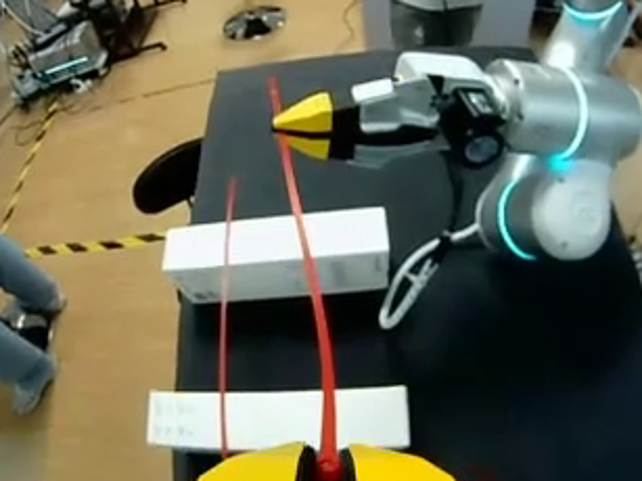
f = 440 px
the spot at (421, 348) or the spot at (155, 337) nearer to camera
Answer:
the spot at (421, 348)
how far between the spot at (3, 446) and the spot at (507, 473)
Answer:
178.4cm
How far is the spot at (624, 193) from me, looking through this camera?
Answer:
150.1cm
